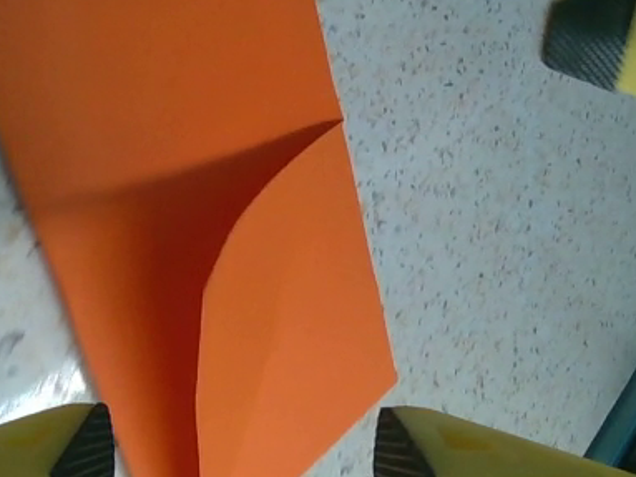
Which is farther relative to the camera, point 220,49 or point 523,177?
point 523,177

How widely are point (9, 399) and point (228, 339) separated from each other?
57 mm

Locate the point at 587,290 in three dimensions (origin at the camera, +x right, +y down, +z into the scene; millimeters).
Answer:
(133, 25, 343)

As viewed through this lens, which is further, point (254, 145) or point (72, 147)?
point (254, 145)

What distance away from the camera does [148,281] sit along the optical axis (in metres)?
0.146

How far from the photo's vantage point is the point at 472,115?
244mm

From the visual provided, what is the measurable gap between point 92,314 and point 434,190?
0.438 feet

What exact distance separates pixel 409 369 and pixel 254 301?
3.20 inches

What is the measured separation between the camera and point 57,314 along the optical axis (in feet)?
0.427

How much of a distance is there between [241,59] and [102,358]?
3.12 inches

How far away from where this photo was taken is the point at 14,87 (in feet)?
0.385

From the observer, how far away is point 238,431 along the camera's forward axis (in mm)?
173

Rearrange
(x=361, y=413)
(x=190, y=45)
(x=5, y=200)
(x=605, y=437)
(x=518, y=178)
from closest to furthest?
1. (x=5, y=200)
2. (x=190, y=45)
3. (x=361, y=413)
4. (x=518, y=178)
5. (x=605, y=437)

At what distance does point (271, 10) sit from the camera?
165mm

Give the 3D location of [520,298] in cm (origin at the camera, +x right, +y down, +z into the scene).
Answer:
(8.5, 2.5, 29.0)

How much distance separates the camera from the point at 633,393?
0.418m

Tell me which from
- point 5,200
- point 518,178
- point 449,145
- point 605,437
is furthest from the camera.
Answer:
point 605,437

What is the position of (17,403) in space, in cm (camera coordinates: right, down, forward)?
(-6.1, 3.4, 12.6)

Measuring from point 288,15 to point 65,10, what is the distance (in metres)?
0.065

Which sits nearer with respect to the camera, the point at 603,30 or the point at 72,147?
the point at 72,147

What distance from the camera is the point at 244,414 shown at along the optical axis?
0.174m

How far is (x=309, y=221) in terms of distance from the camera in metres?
0.185

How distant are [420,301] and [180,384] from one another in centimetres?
10.3
